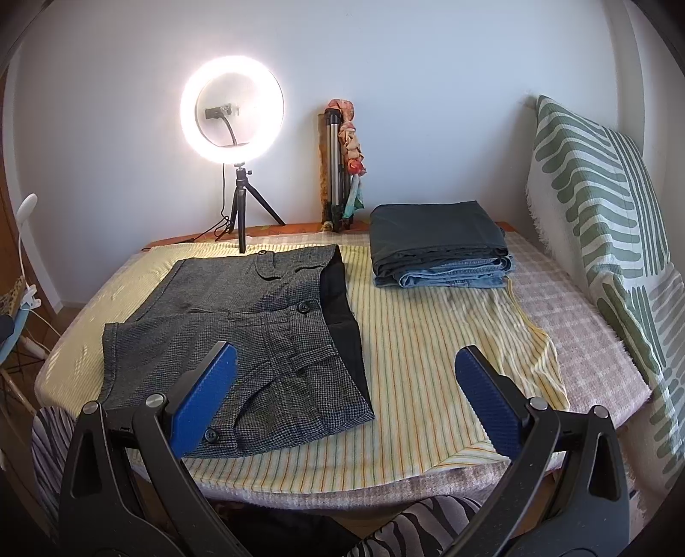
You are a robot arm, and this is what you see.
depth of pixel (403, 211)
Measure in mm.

about 543mm

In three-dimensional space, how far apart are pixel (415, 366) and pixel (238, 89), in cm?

about 67.8cm

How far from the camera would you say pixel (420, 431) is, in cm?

about 22.6cm

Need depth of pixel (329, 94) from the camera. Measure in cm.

about 50.8cm

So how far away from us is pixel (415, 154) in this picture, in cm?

about 58.6cm

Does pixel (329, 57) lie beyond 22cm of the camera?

yes

